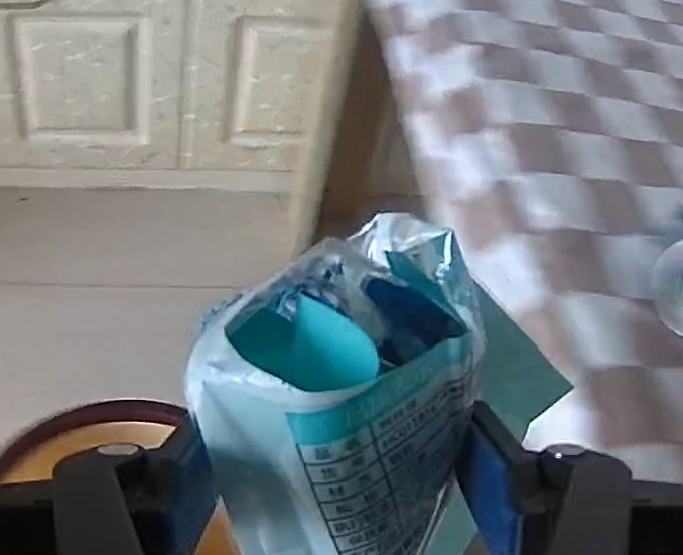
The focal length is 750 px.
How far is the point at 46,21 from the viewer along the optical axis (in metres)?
0.995

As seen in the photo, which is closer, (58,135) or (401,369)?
(401,369)

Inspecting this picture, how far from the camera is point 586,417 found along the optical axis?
29.4cm

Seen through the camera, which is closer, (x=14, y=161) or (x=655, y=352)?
(x=655, y=352)

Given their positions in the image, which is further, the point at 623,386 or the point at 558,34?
the point at 558,34

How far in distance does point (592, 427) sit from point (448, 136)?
194 millimetres

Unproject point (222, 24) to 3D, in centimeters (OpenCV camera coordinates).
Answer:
(-17.6, -37.0, 105.3)

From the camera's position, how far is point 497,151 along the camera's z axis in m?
0.395

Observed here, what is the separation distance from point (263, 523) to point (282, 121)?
1.144 metres

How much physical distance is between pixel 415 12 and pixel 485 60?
7.9cm

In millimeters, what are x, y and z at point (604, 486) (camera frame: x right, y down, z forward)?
(34, 28, 92)

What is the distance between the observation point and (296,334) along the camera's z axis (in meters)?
0.115

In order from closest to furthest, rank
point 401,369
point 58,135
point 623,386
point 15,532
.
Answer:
point 15,532 < point 401,369 < point 623,386 < point 58,135

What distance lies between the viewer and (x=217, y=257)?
4.113ft

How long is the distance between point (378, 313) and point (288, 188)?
1.242m

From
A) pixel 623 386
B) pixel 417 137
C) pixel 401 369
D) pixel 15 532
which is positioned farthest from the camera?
pixel 417 137

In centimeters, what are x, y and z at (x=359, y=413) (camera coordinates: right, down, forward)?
(0.3, 2.0, 11.0)

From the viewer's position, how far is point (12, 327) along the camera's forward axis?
3.590 feet

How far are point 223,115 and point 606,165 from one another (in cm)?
88.6

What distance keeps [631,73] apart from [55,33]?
0.855 m

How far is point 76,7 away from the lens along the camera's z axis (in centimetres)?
98.6

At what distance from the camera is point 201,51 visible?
1087 mm

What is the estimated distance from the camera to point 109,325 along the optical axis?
1.130m
